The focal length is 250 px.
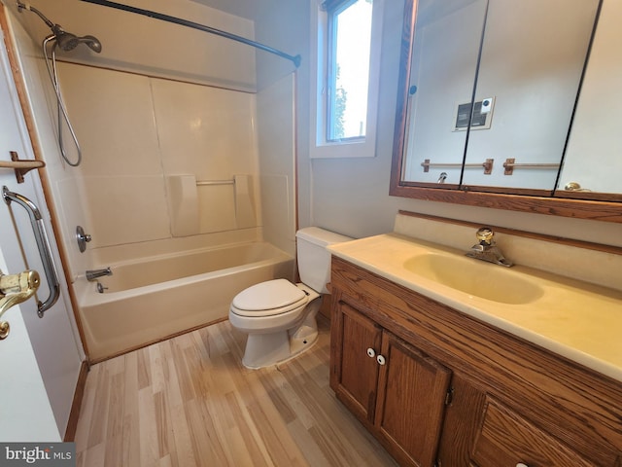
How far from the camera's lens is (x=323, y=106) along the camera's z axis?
5.45 feet

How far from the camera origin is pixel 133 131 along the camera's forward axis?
199cm

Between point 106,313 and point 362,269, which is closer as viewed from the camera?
point 362,269

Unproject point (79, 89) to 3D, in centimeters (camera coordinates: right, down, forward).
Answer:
(-162, -101, 177)

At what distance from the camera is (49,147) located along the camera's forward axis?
4.75ft

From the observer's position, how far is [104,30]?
179 centimetres

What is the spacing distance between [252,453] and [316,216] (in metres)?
1.36

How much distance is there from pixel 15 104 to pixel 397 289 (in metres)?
1.81

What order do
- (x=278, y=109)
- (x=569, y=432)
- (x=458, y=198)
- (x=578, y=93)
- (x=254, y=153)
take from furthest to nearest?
(x=254, y=153) → (x=278, y=109) → (x=458, y=198) → (x=578, y=93) → (x=569, y=432)

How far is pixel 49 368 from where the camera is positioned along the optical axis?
1.02 meters

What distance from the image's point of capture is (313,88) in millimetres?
1660

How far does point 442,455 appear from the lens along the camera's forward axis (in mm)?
794

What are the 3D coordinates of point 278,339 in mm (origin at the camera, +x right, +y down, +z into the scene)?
(-202, 653, 1577)

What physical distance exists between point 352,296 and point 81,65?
7.75 ft

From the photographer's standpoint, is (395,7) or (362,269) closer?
(362,269)

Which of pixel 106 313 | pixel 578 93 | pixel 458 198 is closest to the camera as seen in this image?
pixel 578 93

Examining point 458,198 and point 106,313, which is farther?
point 106,313

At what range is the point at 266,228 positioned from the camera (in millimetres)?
2596

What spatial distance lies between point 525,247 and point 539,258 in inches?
2.0

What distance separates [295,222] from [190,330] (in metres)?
1.12

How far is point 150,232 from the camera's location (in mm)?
2184

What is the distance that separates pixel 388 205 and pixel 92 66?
2242 millimetres

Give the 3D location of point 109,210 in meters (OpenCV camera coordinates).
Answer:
(-1.59, -0.18, 2.00)
